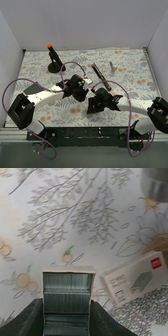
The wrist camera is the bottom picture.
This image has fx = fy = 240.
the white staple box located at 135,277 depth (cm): 20.6
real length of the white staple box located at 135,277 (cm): 5.8
